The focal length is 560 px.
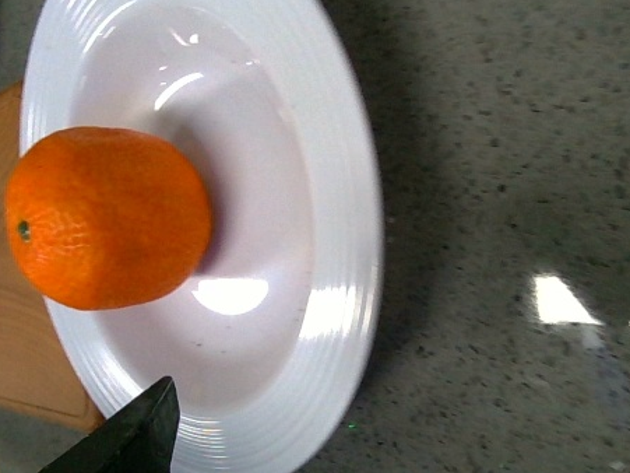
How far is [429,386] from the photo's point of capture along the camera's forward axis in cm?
18.3

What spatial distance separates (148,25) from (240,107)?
0.147 feet

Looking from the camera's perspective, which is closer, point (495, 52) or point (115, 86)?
point (495, 52)

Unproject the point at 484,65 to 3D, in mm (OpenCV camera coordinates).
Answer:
(48, -49, 159)

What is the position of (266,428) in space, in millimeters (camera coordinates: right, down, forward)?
(-17, 67, 192)

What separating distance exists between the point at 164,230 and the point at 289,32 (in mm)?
85

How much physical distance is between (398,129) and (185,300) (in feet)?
0.419

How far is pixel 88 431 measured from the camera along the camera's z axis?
33.3cm

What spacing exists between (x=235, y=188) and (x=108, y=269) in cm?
5.8

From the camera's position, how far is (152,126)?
0.812ft

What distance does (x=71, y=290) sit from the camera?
0.199 metres

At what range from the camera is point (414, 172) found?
177 millimetres

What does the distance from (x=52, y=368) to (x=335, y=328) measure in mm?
250

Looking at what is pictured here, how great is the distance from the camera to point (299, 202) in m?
0.204

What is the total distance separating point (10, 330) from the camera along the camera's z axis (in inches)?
14.92

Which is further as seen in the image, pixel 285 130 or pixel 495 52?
pixel 285 130

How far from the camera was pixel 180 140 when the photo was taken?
0.242 m

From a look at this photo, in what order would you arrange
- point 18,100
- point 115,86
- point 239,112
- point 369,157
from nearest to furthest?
point 369,157, point 239,112, point 115,86, point 18,100

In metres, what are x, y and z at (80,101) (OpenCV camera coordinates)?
(-0.100, -0.057, 0.246)

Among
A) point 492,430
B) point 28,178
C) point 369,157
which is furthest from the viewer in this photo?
point 28,178

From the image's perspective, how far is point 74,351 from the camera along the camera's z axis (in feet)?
0.888

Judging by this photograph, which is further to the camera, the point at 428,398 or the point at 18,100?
the point at 18,100

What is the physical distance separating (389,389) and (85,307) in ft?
0.375
